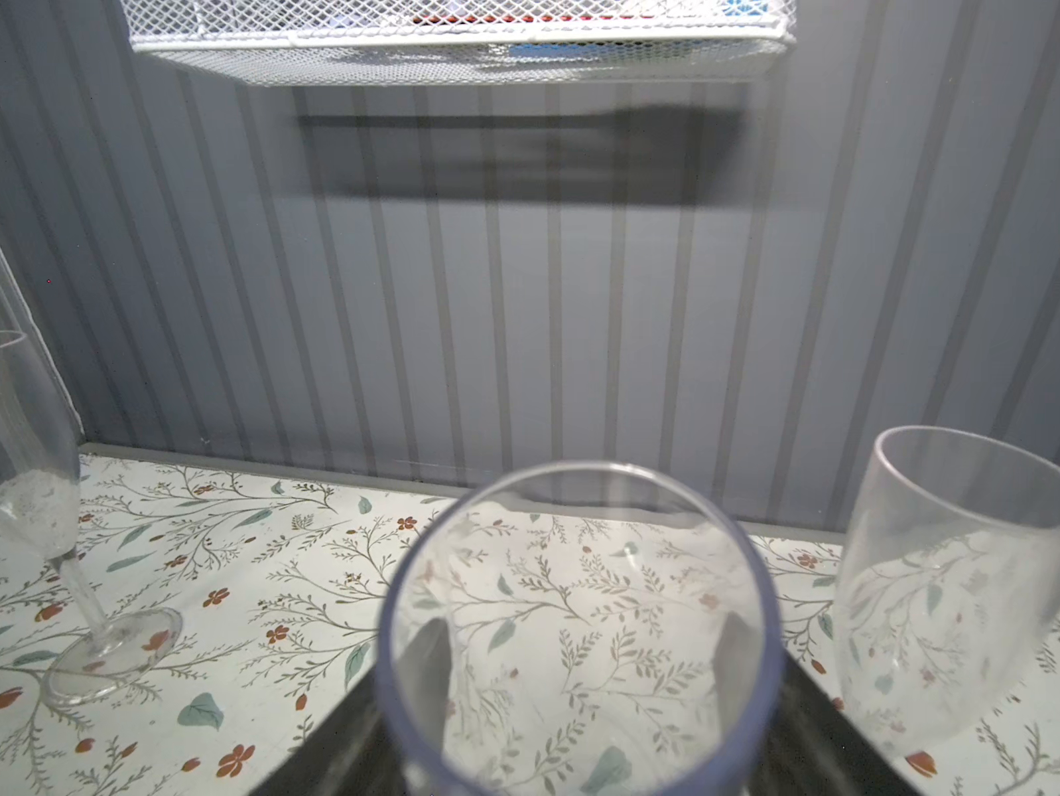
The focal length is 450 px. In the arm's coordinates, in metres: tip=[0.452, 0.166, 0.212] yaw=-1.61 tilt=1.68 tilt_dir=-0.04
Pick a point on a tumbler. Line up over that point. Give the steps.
Tumbler: pixel (964, 586)
Spot straight below the gripper: (579, 692)
Offset right in the picture ≈ 0.107 m
Offset up in the picture ≈ 0.026 m
Picture right, in the arm's axes = (cos(yaw), sin(yaw)) = (cos(-1.61), sin(-1.61)) = (-0.039, -0.999)
Picture up, in the arm's axes = (-sin(yaw), cos(yaw)) = (0.999, -0.039)
Move = offset right × picture right + offset up × picture up = 0.107 × (-0.039, -0.999) + 0.026 × (0.999, -0.039) = (0.022, -0.108) m
New position = tip + move = (0.452, 0.166) + (0.022, -0.108) = (0.474, 0.058) m
Distance to move = √(0.022² + (-0.108)²) = 0.110 m
Already lined up (within 0.02 m)? 0.110 ≥ 0.02, so no
